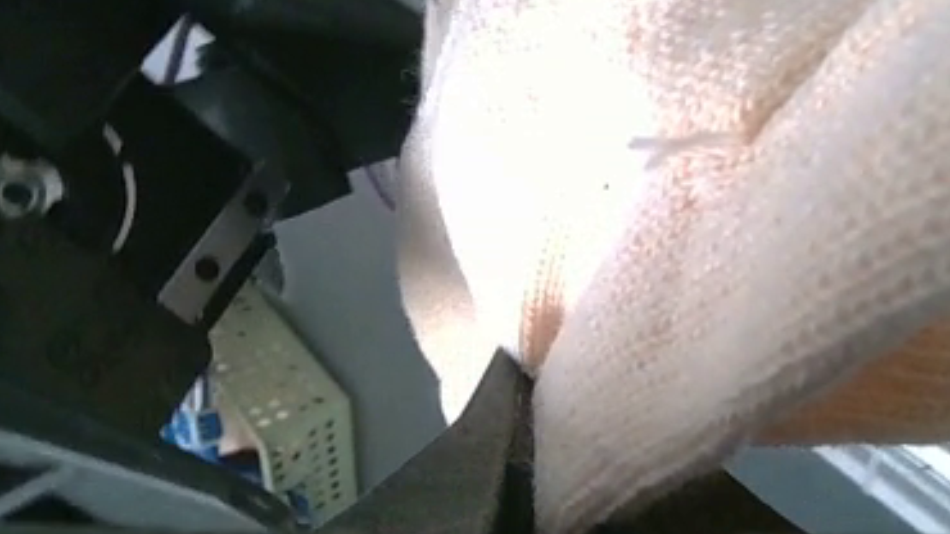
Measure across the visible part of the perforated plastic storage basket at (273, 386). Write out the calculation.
Physical span ≈ 7.8 cm
Edges: (248, 429), (329, 374)
Span in pixels = √((329 - 248)² + (429 - 374)²) = 98 px
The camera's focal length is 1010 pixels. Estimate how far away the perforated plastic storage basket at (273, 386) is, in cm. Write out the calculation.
Distance = focal length · physical span / span in pixels = 1010 · 7.8 / 98 = 80.4 cm
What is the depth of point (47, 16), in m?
0.21
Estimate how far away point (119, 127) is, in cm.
22.5
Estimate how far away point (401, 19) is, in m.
0.20
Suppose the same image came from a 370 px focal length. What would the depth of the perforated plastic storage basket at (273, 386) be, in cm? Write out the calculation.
Distance = focal length · physical span / span in pixels = 370 · 7.8 / 98 = 29.4 cm
